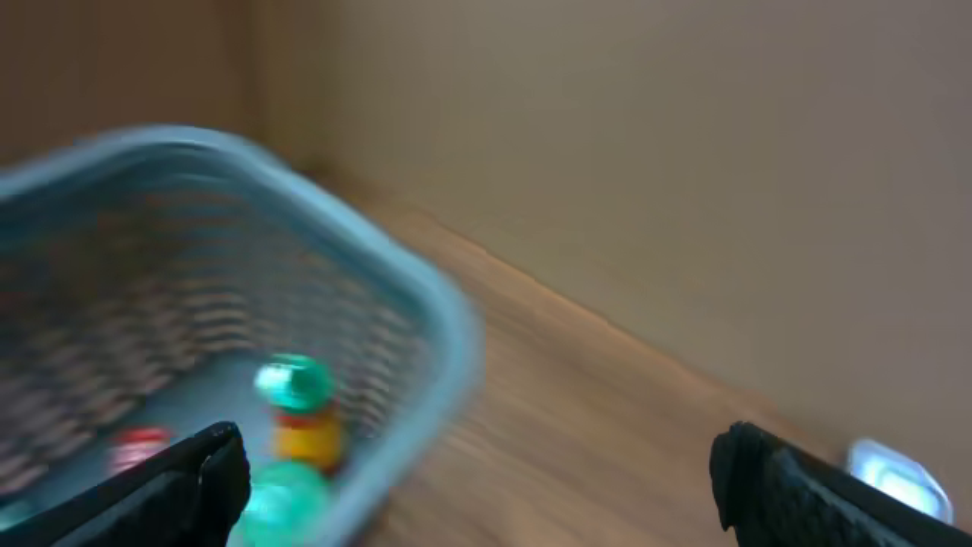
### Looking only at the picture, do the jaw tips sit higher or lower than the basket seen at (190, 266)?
The jaw tips are lower in the picture.

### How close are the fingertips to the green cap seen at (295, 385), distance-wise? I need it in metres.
0.29 m in a straight line.

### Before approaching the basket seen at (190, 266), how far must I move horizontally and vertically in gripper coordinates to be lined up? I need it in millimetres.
Shift 251 mm to the left and 104 mm down.

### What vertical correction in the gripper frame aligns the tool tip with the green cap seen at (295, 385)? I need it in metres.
Move 0.15 m down.

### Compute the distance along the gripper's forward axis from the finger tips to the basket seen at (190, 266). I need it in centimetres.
About 30 cm along the axis.

